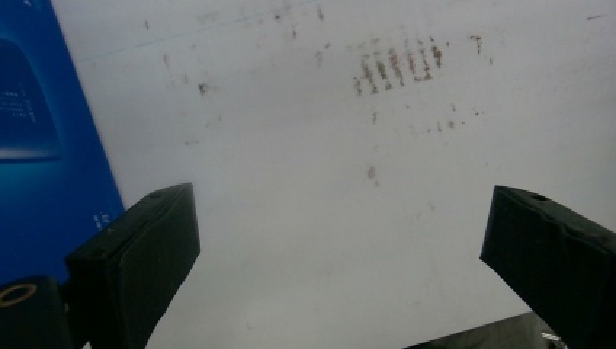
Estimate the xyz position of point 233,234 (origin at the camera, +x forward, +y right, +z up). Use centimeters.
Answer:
(25.3, -6.0, -4.8)

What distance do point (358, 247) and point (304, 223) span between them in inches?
1.97

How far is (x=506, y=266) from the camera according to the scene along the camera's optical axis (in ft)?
0.281

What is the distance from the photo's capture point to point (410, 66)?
0.798 feet

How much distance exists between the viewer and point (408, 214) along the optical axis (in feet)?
0.858

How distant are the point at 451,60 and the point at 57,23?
0.945ft

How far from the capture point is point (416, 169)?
25.6cm

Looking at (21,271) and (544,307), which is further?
(21,271)

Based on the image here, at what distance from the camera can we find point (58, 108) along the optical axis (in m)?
0.197

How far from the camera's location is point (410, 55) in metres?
0.242

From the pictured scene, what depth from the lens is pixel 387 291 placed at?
10.65 inches

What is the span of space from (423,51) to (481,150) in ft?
0.307

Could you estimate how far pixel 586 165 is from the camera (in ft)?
0.877

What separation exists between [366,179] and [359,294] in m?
0.100

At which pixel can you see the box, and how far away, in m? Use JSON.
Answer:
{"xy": [44, 146], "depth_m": 0.178}

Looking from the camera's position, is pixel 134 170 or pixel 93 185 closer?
pixel 93 185

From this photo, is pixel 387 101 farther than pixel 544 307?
Yes

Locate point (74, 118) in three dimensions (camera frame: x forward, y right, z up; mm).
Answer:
(209, -156, 38)
